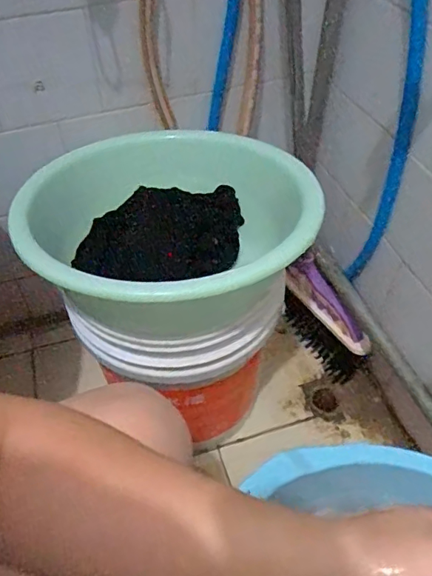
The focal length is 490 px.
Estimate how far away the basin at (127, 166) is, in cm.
61.9
